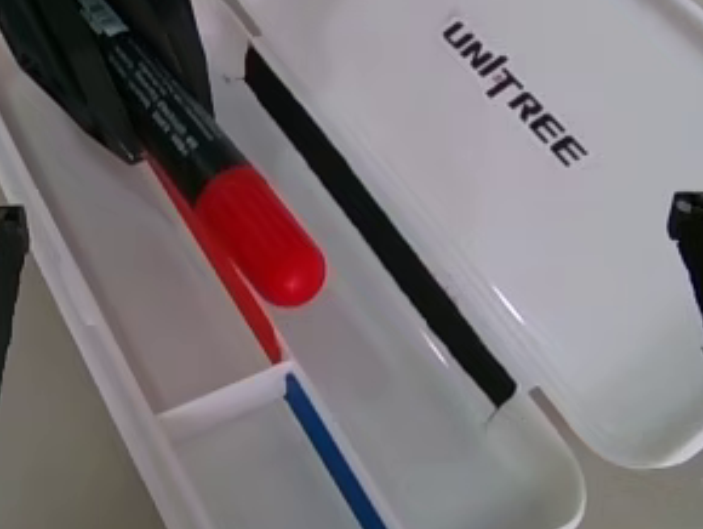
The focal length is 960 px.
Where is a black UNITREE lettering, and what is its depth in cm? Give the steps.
Position in the image: (490, 66)
Opposite edges: (452, 23), (571, 164)
Size in pixels = sqrt((571 - 452)**2 + (164 - 23)**2) = 185 px
Real size ~ 5.0 cm
Depth = focal length * real size / size in pixels = 960 * 5.0 / 185 = 25.9 cm
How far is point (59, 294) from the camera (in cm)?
23.0
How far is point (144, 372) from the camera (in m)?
0.226
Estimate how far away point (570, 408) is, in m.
0.225
